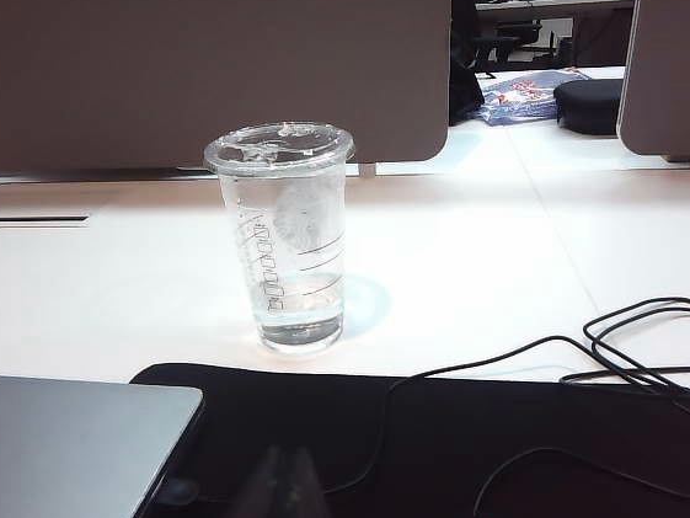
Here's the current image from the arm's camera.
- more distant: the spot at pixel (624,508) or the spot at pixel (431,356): spot at pixel (431,356)
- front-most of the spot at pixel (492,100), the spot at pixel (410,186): spot at pixel (410,186)
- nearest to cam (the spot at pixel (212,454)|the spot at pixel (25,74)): spot at pixel (212,454)
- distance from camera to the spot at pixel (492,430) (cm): 32
